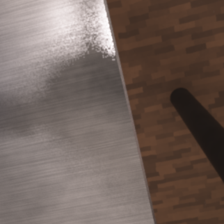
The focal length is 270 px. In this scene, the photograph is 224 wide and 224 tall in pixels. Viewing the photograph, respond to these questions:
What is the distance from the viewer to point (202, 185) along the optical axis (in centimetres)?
138.1

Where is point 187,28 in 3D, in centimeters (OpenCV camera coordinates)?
(30.4, -33.6, 109.9)

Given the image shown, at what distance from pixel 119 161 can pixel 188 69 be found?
1.003 m

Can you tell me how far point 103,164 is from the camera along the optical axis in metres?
0.237

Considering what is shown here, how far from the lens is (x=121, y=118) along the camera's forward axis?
0.221 meters

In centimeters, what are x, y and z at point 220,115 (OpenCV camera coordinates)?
(48.6, 1.7, 124.3)

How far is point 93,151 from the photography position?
0.232 m

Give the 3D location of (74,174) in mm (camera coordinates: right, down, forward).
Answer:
(-34, 56, 241)

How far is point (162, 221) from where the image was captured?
1.464 meters

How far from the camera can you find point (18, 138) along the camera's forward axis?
22.7 cm

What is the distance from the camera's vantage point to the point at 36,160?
9.25 inches

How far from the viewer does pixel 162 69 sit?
1.159 m

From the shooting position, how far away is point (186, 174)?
1356mm
